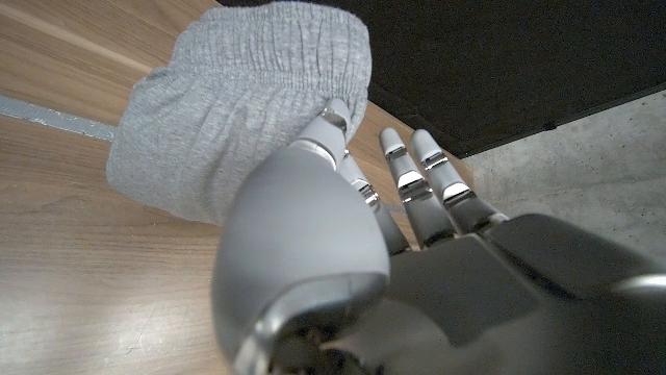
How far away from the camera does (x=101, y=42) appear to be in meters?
0.29

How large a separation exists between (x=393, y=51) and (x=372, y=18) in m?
0.08

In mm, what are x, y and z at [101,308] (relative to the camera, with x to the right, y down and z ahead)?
(-250, 109, 248)

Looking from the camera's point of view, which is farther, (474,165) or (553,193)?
(474,165)

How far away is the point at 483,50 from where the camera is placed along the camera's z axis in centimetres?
44.6

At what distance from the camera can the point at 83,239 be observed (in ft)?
0.82

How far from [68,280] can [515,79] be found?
792 mm

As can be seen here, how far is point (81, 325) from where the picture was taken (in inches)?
9.36

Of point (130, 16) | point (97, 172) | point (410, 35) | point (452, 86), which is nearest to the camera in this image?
point (97, 172)

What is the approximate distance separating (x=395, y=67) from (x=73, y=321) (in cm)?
61.5

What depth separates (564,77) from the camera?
0.50 m

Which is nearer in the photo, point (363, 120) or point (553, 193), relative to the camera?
point (363, 120)

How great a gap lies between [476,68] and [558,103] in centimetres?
27.8

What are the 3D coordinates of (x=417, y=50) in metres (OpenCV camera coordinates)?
(0.168, -0.272, 0.461)

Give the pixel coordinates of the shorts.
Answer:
[251,95]

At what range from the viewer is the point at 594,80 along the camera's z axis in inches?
19.81

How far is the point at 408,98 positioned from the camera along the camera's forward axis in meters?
0.59

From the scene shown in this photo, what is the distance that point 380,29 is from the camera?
42.7 centimetres
